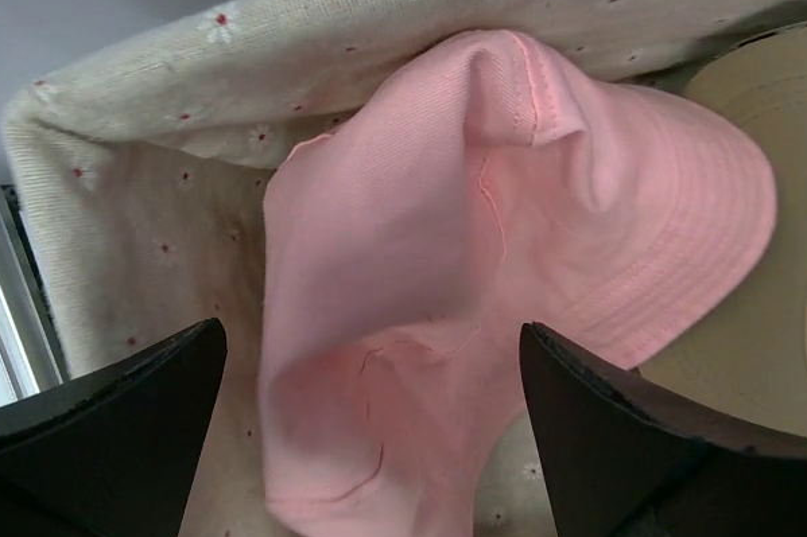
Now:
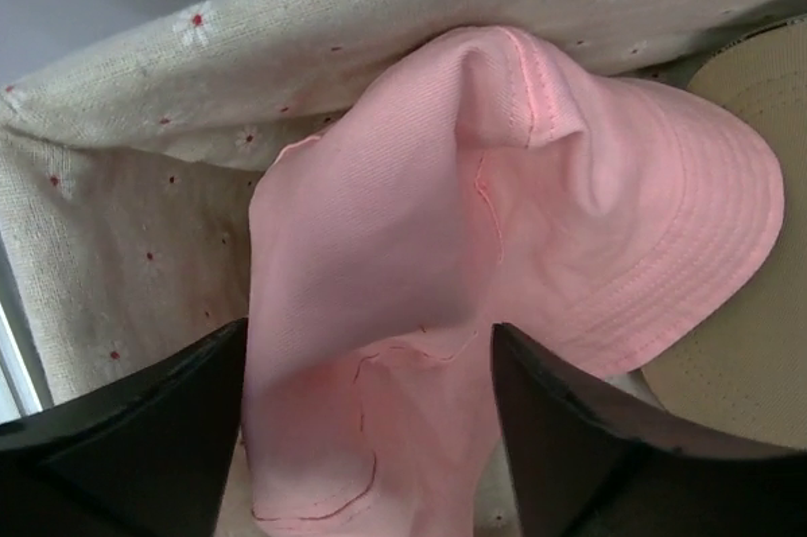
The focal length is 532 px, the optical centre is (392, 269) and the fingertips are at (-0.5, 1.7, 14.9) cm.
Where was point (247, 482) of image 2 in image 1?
[255, 469]
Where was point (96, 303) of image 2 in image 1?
[114, 291]
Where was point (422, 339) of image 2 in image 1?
[428, 331]
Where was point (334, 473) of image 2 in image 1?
[343, 457]
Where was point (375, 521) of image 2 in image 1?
[381, 506]
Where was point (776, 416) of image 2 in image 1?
[770, 412]
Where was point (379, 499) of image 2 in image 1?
[386, 485]
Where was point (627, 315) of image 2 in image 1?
[624, 314]
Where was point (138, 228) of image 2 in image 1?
[153, 221]
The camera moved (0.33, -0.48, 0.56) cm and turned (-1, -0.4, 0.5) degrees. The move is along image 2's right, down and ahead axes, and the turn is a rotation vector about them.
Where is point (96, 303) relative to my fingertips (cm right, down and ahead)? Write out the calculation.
In image 1: (114, 291)
Lens distortion: small
Without the rotation = (114, 291) rotated by (1, 0.4, -0.5) degrees = (119, 284)
Disparity in x = 119 - 96 = 23 px
Pixels from centre = 119 - 392 = -273 px
Depth = (focal length × move right - pixels from centre × move ahead) / disparity = (532 × 0.33 - (-273) × 0.56) / 23 = (175.56 - (-152.88)) / 23 = 328.44 / 23 = 14.3 cm
Right of the camera = (x - centre x) × depth / focal length = (96 - 392) × 14.3 / 532 = -8.0 cm
Down from the camera = (y - centre y) × depth / focal length = (303 - 269) × 14.3 / 532 = 0.9 cm
Offset = (right, down, depth) - fingertips = (-8.0, 0.9, 14.3) - (-0.5, 1.7, 14.9) = (-7.5, -0.8, -0.6) cm
Between the fingers? no
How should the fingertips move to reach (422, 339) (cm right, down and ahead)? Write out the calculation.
In image 1: (428, 331)
Lens distortion: small
Without the rotation = (428, 331) rotated by (1, 0.4, -0.5) degrees = (432, 321)
Disparity in y = 321 - 339 = -18 px
Pixels from centre = 321 - 269 = 52 px
Depth = (focal length × move down - pixels from centre × move ahead) / disparity = (532 × (-0.48) - 52 × 0.56) / (-18) = (-255.36 - 29.12) / (-18) = -284.48 / (-18) = 15.8 cm
Right of the camera = (x - centre x) × depth / focal length = (422 - 392) × 15.8 / 532 = 0.9 cm
Down from the camera = (y - centre y) × depth / focal length = (339 - 269) × 15.8 / 532 = 2.1 cm
Offset = (right, down, depth) - fingertips = (0.9, 2.1, 15.8) - (-0.5, 1.7, 14.9) = (1.4, 0.4, 0.9) cm
Between the fingers? yes
